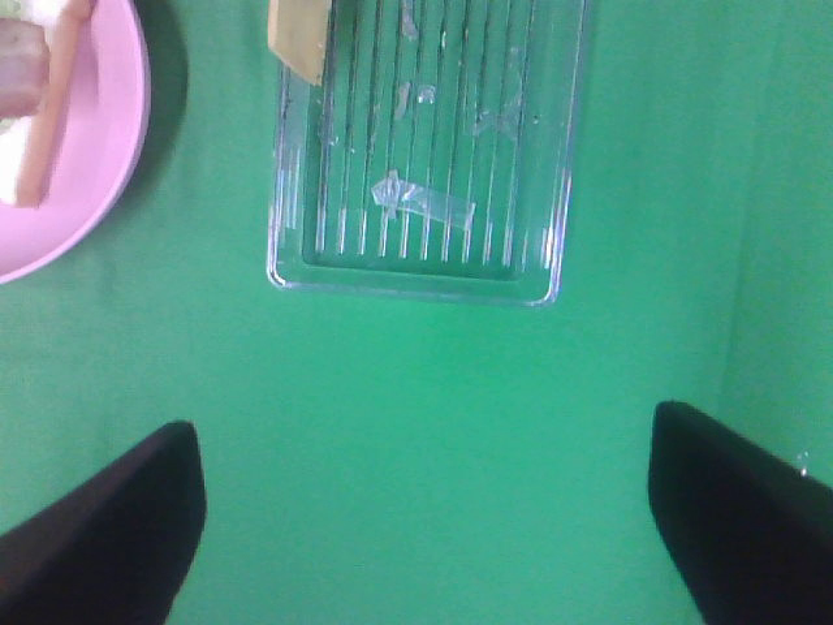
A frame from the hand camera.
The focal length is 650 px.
As shown by the wrist cam, the gripper reaches the cheese seen at [300, 22] in aim by moving up.
For the fingers to point right at the plate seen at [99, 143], the wrist-cam view says move up.
Only counting the approach direction, the plate is forward of the fingertip plane by 23.3 cm.
The depth of the cheese seen at [300, 22] is 29.3 cm.
To bring the tool in line with the plate, nudge it left.
The left/right gap between the gripper fingers and the cheese seen at [300, 22] measures 4.8 cm to the left.
